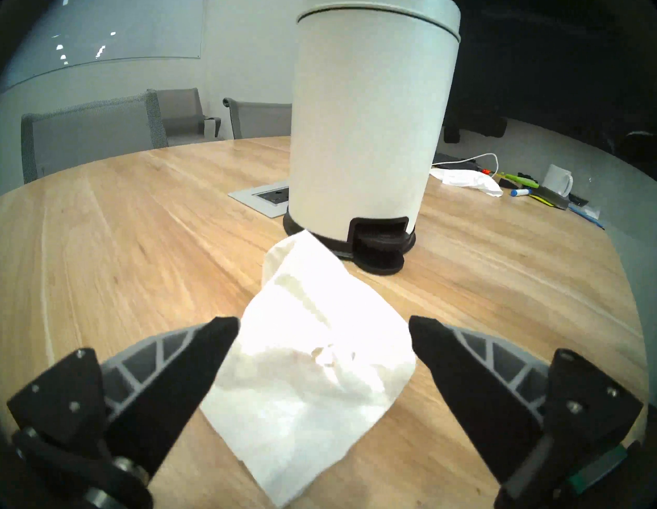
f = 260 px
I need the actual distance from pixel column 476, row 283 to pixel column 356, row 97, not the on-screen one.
0.227m
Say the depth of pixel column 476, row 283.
0.272m
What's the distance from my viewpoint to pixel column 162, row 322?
0.180m
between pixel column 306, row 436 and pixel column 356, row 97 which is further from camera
pixel column 356, row 97
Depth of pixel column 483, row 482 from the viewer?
0.109m
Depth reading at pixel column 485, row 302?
0.245m
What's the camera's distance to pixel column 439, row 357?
0.088m
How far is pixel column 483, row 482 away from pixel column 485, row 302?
0.173m
